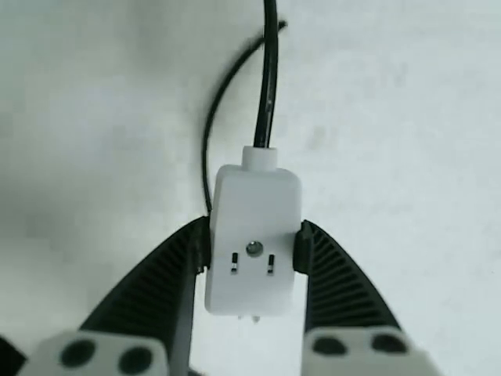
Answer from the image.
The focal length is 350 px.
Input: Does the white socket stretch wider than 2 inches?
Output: no
